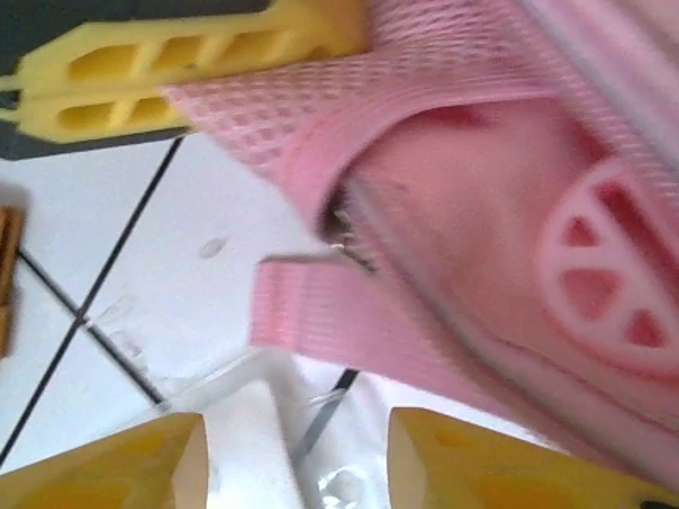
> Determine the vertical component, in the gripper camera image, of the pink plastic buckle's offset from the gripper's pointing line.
Roughly 23 mm up.
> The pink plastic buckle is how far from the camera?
It's 86 mm away.
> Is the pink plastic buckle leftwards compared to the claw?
no
